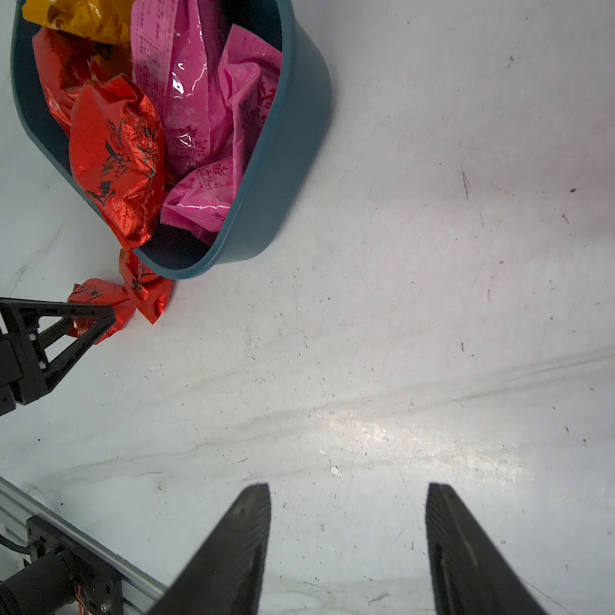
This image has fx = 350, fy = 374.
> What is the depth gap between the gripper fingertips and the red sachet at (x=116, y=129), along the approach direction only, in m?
Roughly 0.148 meters
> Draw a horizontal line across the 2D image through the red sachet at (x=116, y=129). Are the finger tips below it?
Yes
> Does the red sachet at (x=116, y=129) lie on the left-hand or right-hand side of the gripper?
Left
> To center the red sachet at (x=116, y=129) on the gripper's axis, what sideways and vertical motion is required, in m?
Left 0.132 meters and up 0.085 meters
